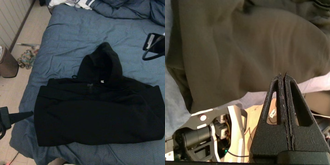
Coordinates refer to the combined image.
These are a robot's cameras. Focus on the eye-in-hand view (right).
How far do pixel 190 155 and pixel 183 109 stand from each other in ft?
1.96

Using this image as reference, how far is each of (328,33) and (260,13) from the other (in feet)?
0.93

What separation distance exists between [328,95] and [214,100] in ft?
4.38

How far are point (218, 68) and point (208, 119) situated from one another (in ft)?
1.97

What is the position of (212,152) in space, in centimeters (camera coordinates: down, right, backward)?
(36.5, -18.1, -80.7)

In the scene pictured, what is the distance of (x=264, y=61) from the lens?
0.909 ft

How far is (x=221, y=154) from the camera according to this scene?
887 millimetres

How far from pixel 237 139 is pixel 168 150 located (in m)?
0.35

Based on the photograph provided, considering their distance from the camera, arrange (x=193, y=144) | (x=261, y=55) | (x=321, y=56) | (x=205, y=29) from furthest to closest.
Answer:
(x=193, y=144)
(x=321, y=56)
(x=261, y=55)
(x=205, y=29)

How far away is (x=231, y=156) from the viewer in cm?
91.9

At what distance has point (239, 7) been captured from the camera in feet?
0.72

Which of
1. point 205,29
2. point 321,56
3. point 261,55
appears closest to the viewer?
point 205,29

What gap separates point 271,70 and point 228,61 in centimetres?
10.1

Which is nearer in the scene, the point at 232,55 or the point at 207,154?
the point at 232,55

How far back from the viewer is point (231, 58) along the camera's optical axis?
227mm

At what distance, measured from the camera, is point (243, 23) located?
0.23 metres

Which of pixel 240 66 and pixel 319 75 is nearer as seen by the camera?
pixel 240 66

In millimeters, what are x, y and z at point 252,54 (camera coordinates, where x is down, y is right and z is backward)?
(-48, 9, -255)

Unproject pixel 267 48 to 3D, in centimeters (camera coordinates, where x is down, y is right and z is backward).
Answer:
(-6.3, 3.7, -27.3)

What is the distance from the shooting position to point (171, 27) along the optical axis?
0.22 m

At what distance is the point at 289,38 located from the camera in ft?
1.03

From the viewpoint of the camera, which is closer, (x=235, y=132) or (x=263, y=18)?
(x=263, y=18)

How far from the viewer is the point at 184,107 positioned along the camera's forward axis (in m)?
0.26
